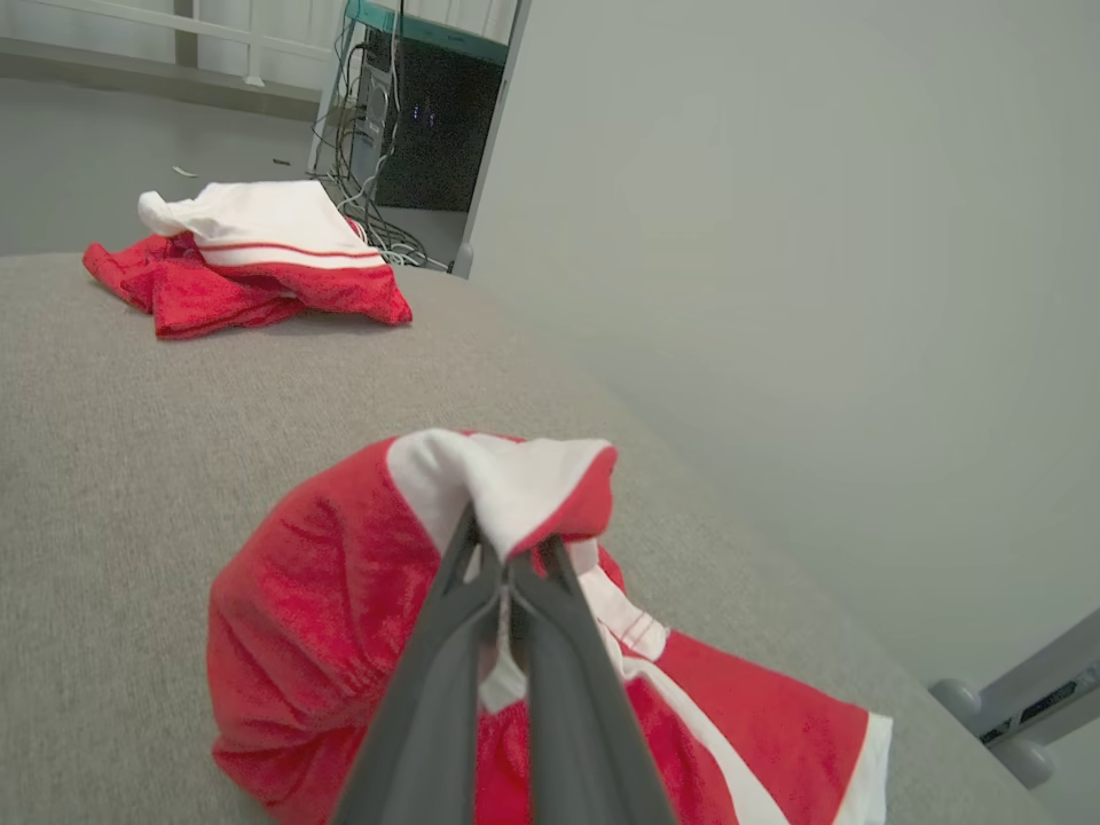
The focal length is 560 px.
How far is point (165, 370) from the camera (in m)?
0.33
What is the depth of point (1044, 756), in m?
0.48
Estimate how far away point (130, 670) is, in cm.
20.1
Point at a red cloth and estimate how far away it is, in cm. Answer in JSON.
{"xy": [198, 296], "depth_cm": 35.9}
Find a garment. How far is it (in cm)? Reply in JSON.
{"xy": [253, 256], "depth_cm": 35.7}
